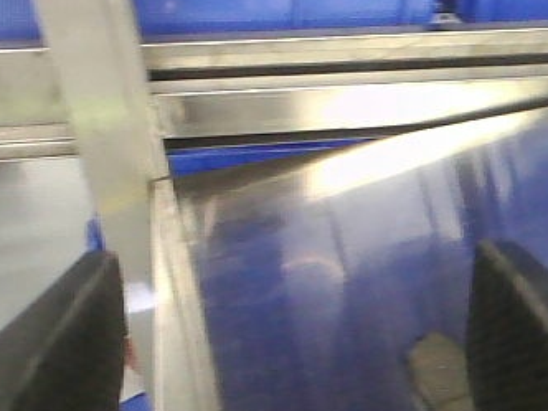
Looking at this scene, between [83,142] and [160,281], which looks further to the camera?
[83,142]

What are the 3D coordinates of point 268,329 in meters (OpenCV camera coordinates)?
(-0.003, 0.073, 0.501)

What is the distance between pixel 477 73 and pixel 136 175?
0.306 metres

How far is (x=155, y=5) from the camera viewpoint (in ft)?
2.250

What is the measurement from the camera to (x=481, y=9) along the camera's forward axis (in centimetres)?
75.8

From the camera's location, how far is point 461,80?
0.695 m

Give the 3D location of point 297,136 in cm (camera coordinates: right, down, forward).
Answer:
(2.1, -6.0, 70.7)

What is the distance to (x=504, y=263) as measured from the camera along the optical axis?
0.110 m

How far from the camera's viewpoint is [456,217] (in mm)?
578

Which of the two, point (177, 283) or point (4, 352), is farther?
point (177, 283)

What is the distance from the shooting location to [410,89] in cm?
69.2

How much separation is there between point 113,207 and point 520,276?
1.951 ft

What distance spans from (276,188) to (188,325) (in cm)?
16.1

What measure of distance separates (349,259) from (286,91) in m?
0.185

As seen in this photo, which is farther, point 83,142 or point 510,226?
point 83,142

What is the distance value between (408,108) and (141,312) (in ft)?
0.956

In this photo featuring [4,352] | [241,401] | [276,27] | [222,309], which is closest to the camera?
[4,352]

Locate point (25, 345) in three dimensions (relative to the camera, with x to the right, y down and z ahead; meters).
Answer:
(-0.027, 0.015, 0.092)

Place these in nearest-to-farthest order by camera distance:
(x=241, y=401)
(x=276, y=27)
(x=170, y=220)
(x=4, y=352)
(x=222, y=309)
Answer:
(x=4, y=352) → (x=241, y=401) → (x=222, y=309) → (x=170, y=220) → (x=276, y=27)

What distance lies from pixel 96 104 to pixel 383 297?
0.272 meters

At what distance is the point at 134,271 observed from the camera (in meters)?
0.713

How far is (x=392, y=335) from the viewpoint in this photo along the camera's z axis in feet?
1.580

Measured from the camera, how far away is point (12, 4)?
66.4cm
